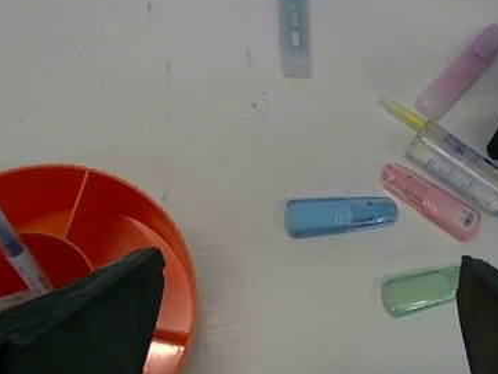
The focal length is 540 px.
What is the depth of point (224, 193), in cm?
39.5
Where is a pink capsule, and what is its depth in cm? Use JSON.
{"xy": [428, 200], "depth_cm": 41.5}
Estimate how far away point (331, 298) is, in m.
0.388
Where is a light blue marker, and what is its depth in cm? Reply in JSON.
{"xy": [291, 8], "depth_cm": 44.2}
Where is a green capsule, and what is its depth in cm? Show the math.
Location: (421, 287)
Opposite edges: (418, 272), (426, 309)
Size in pixels = √((426 − 418)² + (309 − 272)²) = 38 px
Real size ≈ 2.7 cm
Depth = focal length × real size / size in pixels = 540 × 2.7 / 38 = 38.4 cm
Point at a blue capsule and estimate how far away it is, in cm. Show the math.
Location: (340, 214)
Opposite edges: (284, 219), (398, 211)
Size in pixels = √((398 − 284)² + (219 − 211)²) = 114 px
Real size ≈ 8.7 cm
Depth = focal length × real size / size in pixels = 540 × 8.7 / 114 = 41.2 cm
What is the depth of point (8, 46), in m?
0.396
